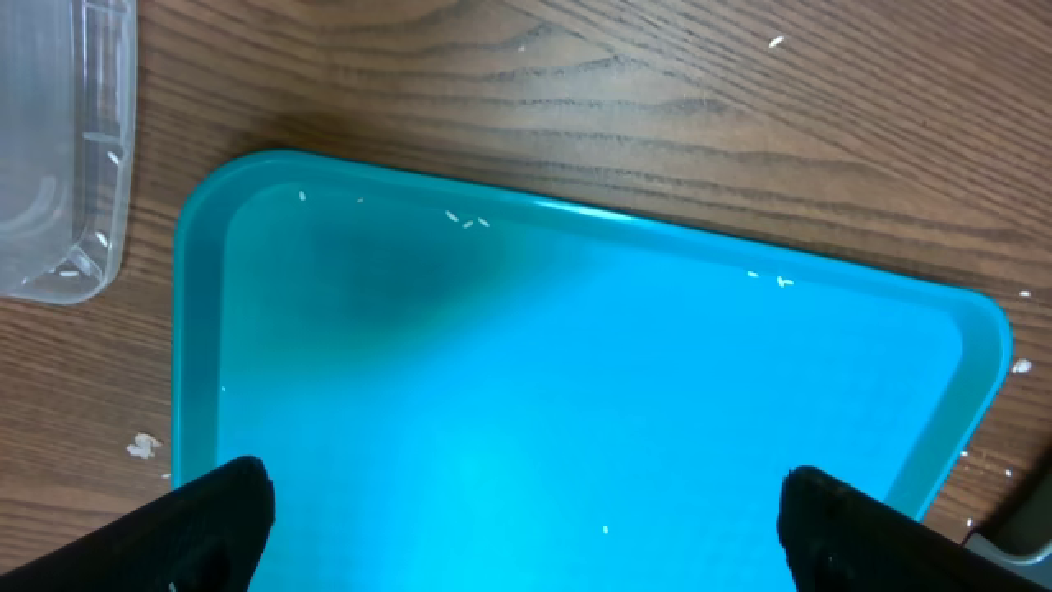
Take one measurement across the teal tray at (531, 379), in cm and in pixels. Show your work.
Actual size: about 41.8 cm
Opposite edges: (173, 371), (1005, 371)
Apparent size = 1005 - 173 = 832 px
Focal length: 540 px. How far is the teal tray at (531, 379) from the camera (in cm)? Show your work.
Depth = focal length * actual size / apparent size = 540 * 41.8 / 832 = 27.1 cm
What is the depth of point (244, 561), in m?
0.088
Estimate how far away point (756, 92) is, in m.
0.233
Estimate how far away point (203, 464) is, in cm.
26.1
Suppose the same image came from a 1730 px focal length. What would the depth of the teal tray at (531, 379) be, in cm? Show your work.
Depth = focal length * actual size / apparent size = 1730 * 41.8 / 832 = 86.9 cm
